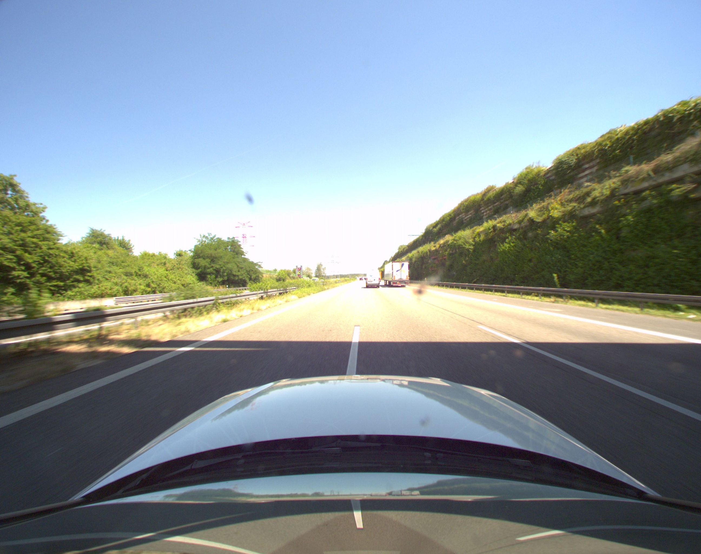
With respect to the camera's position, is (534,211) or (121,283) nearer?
(534,211)

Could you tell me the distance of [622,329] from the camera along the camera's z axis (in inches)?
279

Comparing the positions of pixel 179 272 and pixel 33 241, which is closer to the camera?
pixel 33 241

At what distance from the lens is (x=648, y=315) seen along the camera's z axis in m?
9.32

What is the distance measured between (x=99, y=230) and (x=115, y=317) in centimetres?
4595

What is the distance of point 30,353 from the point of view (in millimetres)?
5458

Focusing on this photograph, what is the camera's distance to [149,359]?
505 cm

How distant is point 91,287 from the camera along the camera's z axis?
1111 inches

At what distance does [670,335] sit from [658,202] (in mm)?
10689

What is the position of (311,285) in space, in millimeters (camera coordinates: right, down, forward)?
(-5286, 1230, 31414)

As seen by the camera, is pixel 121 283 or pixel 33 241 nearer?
pixel 33 241

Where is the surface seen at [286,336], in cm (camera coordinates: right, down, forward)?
(-180, 159, 691)

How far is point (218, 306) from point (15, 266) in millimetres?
23891

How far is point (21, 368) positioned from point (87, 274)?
3307 centimetres

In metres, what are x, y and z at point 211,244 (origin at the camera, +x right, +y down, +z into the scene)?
(-28.72, -6.19, 52.43)

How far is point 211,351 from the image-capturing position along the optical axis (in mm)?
5491

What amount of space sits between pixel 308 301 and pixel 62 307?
1213 centimetres

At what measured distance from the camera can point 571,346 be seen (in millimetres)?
5479

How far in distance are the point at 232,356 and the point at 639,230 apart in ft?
63.7

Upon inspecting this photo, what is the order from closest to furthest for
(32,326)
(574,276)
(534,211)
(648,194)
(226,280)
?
1. (32,326)
2. (648,194)
3. (574,276)
4. (534,211)
5. (226,280)

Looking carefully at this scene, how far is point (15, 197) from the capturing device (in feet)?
87.0

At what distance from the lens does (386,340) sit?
6.29 metres

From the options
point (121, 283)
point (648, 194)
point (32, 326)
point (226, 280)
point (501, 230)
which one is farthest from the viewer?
point (226, 280)
